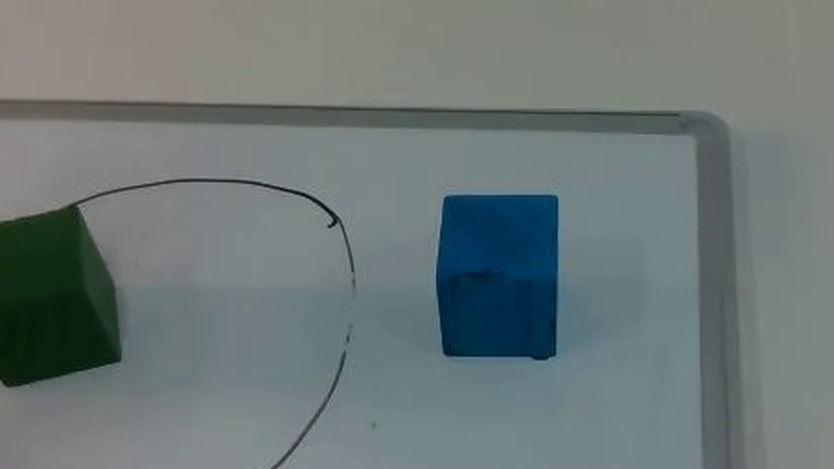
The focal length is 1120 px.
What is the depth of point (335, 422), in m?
0.467
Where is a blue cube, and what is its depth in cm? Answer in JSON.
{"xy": [498, 247], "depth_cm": 45.7}
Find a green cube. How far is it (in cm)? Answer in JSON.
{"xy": [39, 308], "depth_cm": 45.3}
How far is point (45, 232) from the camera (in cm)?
47.2
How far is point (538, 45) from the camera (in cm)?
64.1
